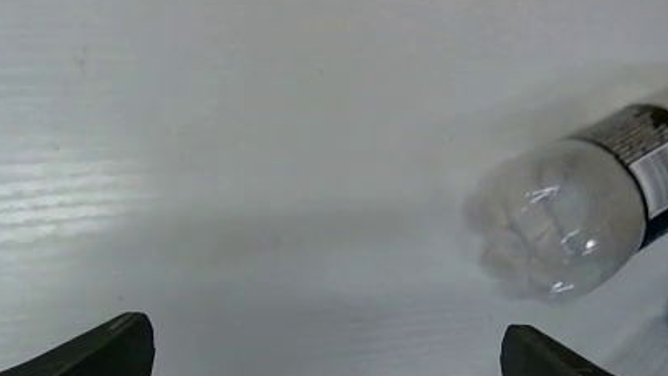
Operator: Tell me the gap between the fingertips and the black-labelled bottle near <574, 205>.
A) 141 mm B) 299 mm
Robot: A
